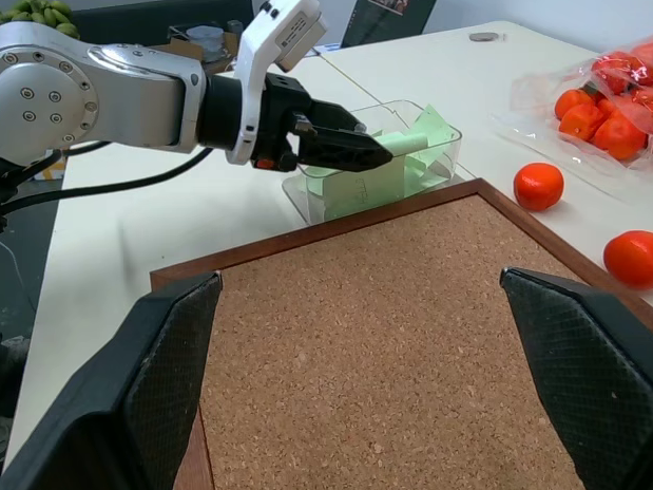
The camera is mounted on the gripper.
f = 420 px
Camera distance of the spot at pixel 619,167?
a: 30.3 inches
b: 16.0 inches
-> b: 16.0 inches
I need to know: is the box at pixel 448,137 nearer the camera than the spot at pixel 305,158 is?
a: No
b: Yes
-> a: No
Report the depth value at the spot at pixel 230,290.
a: 11.3 inches
b: 5.6 inches
c: 23.0 inches
d: 2.8 inches
-> a: 11.3 inches
How far does the spot at pixel 375,320 lie from the point of view of this shot?
a: 5.5 inches
b: 19.6 inches
c: 37.1 inches
d: 10.4 inches
-> d: 10.4 inches
The spot at pixel 249,150 or the spot at pixel 606,202, farther from camera?
a: the spot at pixel 249,150
b: the spot at pixel 606,202
-> b: the spot at pixel 606,202
